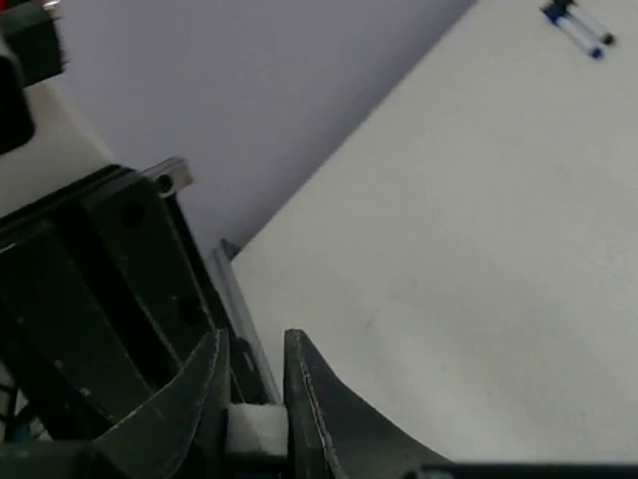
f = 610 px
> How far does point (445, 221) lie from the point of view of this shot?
Somewhere near 56.8 cm.
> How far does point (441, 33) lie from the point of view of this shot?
Somewhere near 77.8 cm.
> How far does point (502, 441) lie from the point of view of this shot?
Somewhere near 41.8 cm.
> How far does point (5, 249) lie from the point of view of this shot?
Somewhere near 15.5 cm.
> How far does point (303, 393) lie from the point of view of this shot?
Somewhere near 10.0 cm.
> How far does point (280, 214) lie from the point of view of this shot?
Somewhere near 77.9 cm.
